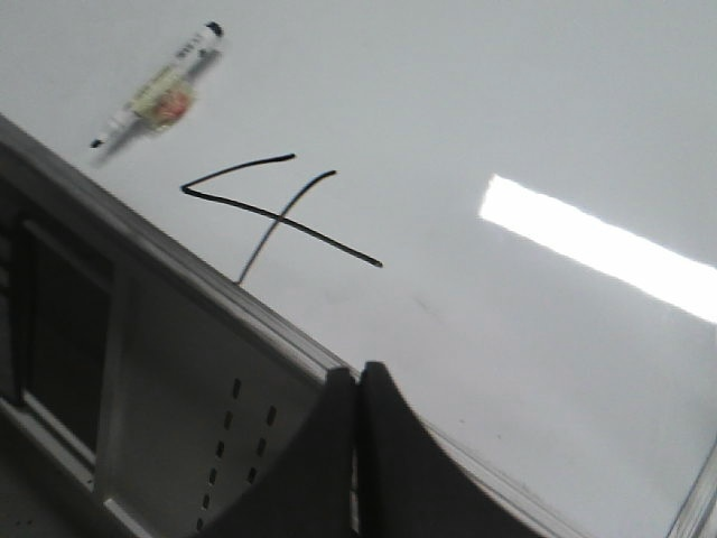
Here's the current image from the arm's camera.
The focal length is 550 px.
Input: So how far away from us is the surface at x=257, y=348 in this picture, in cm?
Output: 36.9
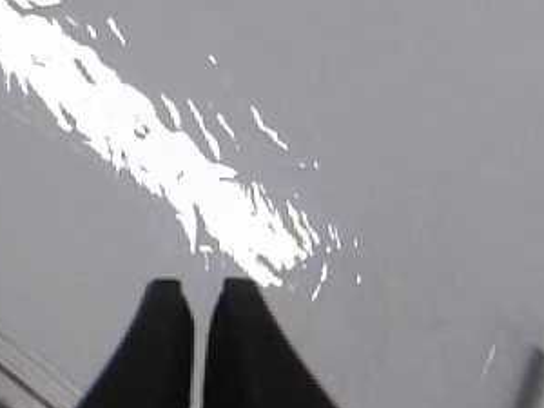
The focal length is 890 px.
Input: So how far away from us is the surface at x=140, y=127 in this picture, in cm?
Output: 29.1
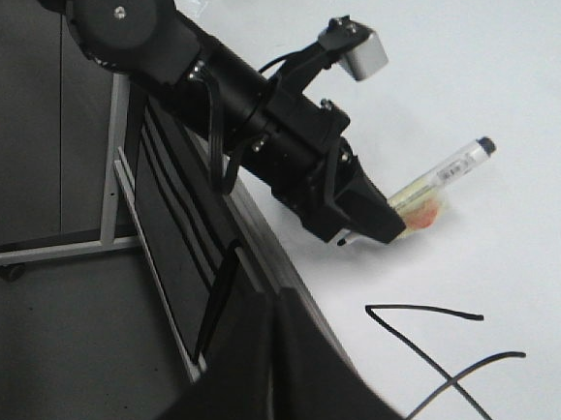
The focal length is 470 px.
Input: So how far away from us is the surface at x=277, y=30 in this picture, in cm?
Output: 59.0
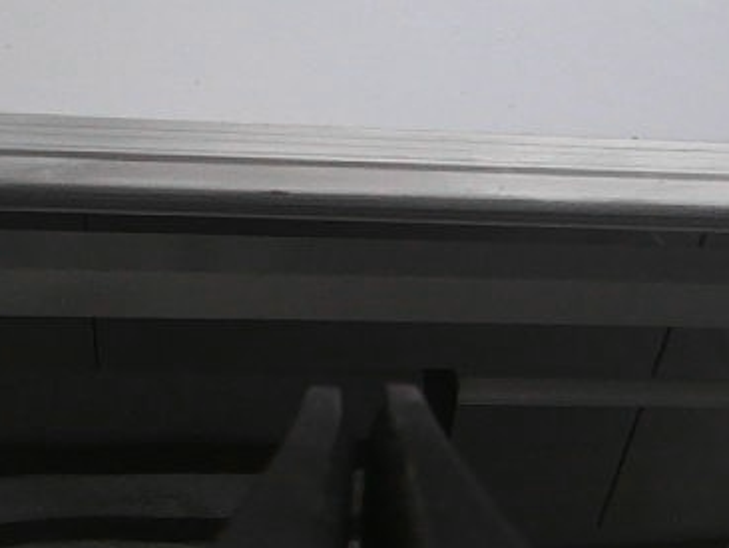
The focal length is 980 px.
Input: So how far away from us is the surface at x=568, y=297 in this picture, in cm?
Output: 27.2
